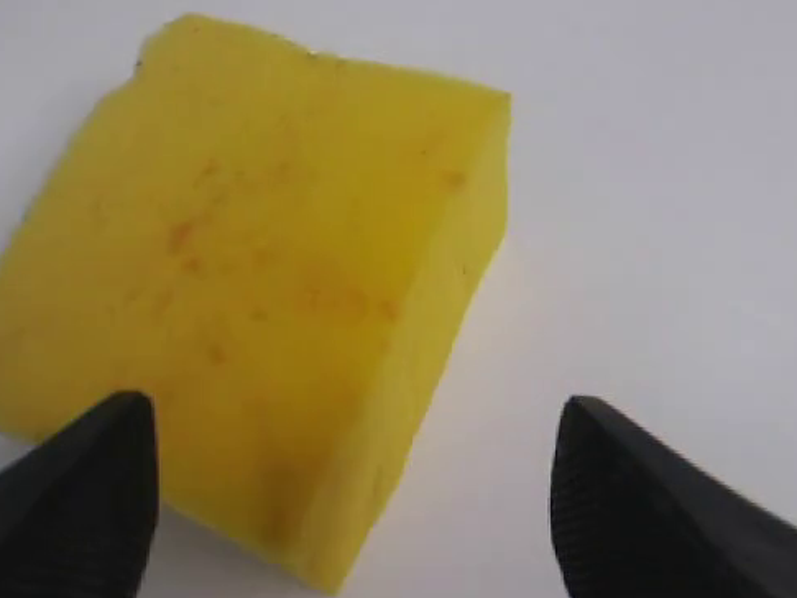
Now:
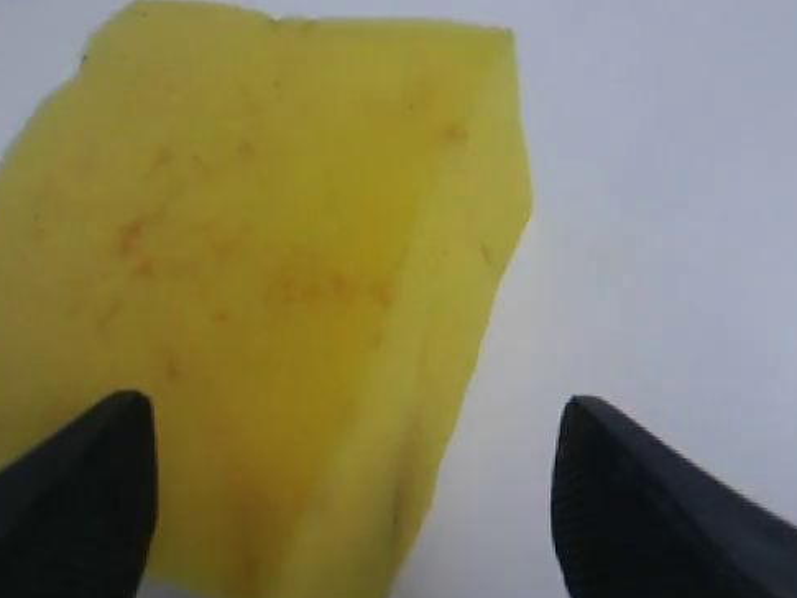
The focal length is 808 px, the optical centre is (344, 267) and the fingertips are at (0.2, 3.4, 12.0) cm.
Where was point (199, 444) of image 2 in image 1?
[236, 417]
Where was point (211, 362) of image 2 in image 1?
[247, 351]
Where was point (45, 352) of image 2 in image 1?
[106, 330]
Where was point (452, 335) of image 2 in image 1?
[435, 340]
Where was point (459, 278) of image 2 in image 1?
[445, 294]
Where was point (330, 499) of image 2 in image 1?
[340, 476]
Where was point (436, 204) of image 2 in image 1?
[437, 238]
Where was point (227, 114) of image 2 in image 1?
[266, 138]
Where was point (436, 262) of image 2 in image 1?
[431, 283]
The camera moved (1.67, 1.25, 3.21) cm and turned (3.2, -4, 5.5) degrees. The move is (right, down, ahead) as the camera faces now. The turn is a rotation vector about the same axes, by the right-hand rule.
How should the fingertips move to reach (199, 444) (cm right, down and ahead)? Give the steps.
Same point in image 1: (236, 417)
Lens distortion: small
Corrected for the turn = (236, 417) rotated by (-3.2, 4, -5.5) degrees = (309, 470)
Shift in x = 309 - 199 = 110 px
Pixels from centre = 309 - 344 = -35 px
Depth = (focal length * move right - pixels from centre * move ahead) / shift = (808 * 1.67 - (-35) * 3.21) / 110 = (1349.36 - (-112.35)) / 110 = 1461.71 / 110 = 13.3 cm
Right of the camera = (x - centre x) * depth / focal length = (199 - 344) * 13.3 / 808 = -2.4 cm
Down from the camera = (y - centre y) * depth / focal length = (444 - 267) * 13.3 / 808 = 2.9 cm
From the fingertips = (right, down, depth) - fingertips = (-2.4, 2.9, 13.3) - (0.2, 3.4, 12.0) = (-2.6, -0.5, 1.3) cm
Would closing now pinch that exact spot? maybe
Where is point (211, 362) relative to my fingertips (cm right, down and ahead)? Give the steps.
Same point in image 1: (247, 351)
Lens distortion: small
Corrected for the turn = (247, 351) rotated by (-3.2, 4, -5.5) degrees = (314, 403)
Shift in x = 314 - 211 = 103 px
Pixels from centre = 314 - 344 = -30 px
Depth = (focal length * move right - pixels from centre * move ahead) / shift = (808 * 1.67 - (-30) * 3.21) / 103 = (1349.36 - (-96.3)) / 103 = 1445.66 / 103 = 14.0 cm
Right of the camera = (x - centre x) * depth / focal length = (211 - 344) * 14.0 / 808 = -2.3 cm
Down from the camera = (y - centre y) * depth / focal length = (362 - 267) * 14.0 / 808 = 1.6 cm
From the fingertips = (right, down, depth) - fingertips = (-2.3, 1.6, 14.0) - (0.2, 3.4, 12.0) = (-2.5, -1.8, 2.0) cm
Would closing now pinch that exact spot? no
